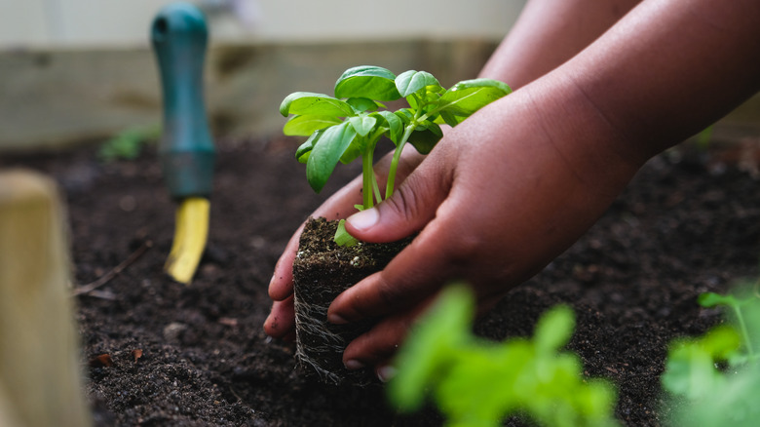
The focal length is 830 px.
please estimate depth for the leafy plant in foreground seen at 373,122
Options: 365 mm | 765 mm
365 mm
In this picture, how far from the camera is the garden trowel?
Options: 620 mm | 158 mm | 313 mm | 1229 mm
620 mm
